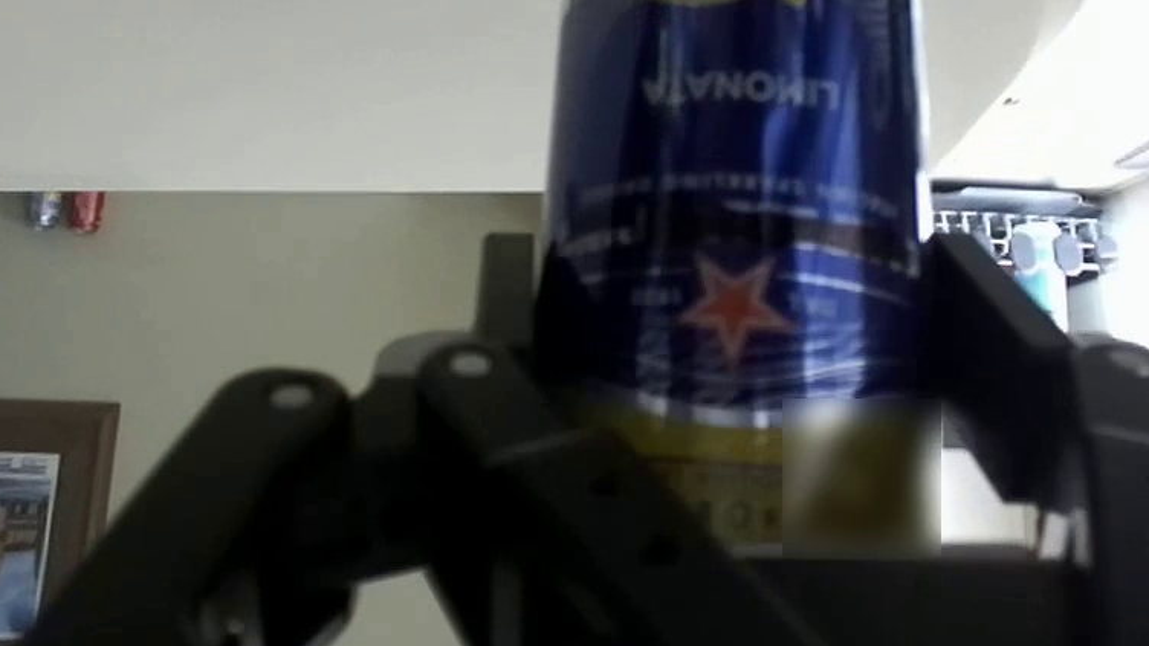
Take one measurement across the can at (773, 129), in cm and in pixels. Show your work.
True size ≈ 4.7 cm
Endpoints: (553, 129), (922, 129)
Size in pixels = 922 - 553 = 369 px
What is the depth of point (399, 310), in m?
2.32
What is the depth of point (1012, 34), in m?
0.33
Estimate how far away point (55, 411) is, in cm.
220.1
